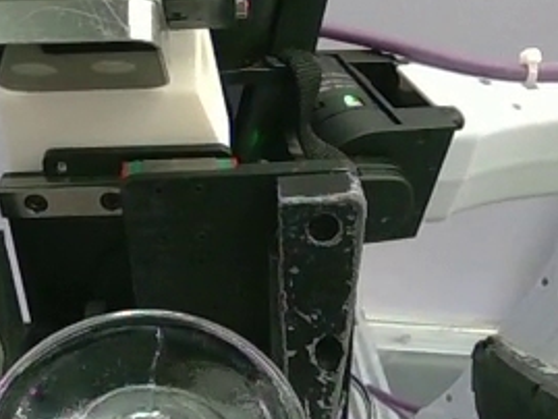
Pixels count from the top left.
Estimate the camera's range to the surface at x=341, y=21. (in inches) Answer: Around 28.1 in
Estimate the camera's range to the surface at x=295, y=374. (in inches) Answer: Around 8.1 in
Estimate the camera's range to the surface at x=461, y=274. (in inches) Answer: Around 36.1 in
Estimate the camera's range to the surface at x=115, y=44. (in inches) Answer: Around 6.7 in
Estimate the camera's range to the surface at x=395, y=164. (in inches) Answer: Around 12.0 in
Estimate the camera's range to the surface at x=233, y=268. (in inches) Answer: Around 8.6 in
